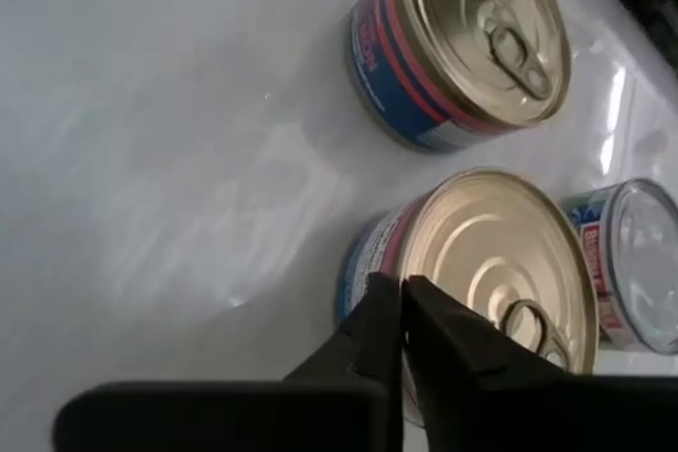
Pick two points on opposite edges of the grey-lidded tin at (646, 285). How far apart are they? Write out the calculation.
True span ~ 7.7 cm
Edges: (615, 185), (669, 355)
Span in the image = sqrt((669 - 615)**2 + (355 - 185)**2) = 178 px
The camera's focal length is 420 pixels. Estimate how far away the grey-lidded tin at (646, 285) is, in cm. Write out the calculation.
Distance = focal length * true span / span in the image = 420 * 7.7 / 178 = 18.2 cm
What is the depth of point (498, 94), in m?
0.138
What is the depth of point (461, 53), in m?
0.133
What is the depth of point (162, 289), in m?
0.111
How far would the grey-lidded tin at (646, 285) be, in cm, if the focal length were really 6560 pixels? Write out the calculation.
Distance = focal length * true span / span in the image = 6560 * 7.7 / 178 = 283.8 cm
